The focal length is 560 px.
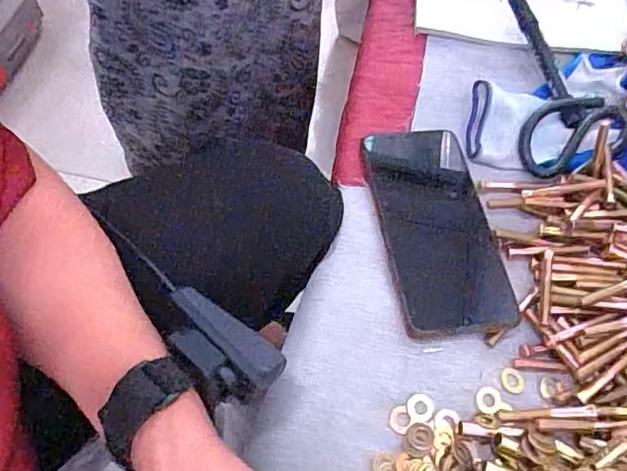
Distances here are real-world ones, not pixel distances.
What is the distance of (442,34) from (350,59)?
0.546 meters

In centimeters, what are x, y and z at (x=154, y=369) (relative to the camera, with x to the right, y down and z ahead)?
(-7.7, 6.5, 27.1)

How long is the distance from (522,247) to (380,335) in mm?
125

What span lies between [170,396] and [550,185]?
31.2 cm

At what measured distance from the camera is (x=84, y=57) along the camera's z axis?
1.088 meters

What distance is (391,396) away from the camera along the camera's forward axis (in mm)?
347

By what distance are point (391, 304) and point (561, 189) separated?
159mm

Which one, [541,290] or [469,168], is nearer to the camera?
[541,290]

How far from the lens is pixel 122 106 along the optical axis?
56.8cm

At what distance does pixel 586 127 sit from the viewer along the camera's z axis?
0.448m

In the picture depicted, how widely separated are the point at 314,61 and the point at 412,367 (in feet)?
1.218

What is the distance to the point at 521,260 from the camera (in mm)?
397

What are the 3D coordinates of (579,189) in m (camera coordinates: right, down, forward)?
(0.194, -0.034, 0.406)

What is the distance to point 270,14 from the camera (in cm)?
51.3

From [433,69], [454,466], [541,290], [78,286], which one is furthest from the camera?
[433,69]

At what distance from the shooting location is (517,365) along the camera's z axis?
364 mm

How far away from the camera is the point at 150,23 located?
0.479m

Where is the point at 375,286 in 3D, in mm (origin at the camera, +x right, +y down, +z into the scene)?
(42, 35, 376)

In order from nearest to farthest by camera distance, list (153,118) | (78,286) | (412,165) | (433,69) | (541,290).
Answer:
1. (78,286)
2. (541,290)
3. (412,165)
4. (433,69)
5. (153,118)

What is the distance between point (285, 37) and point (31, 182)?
0.314m

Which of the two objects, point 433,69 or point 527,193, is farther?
point 433,69

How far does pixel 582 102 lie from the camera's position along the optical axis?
0.448 metres

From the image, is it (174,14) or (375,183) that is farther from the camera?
(174,14)
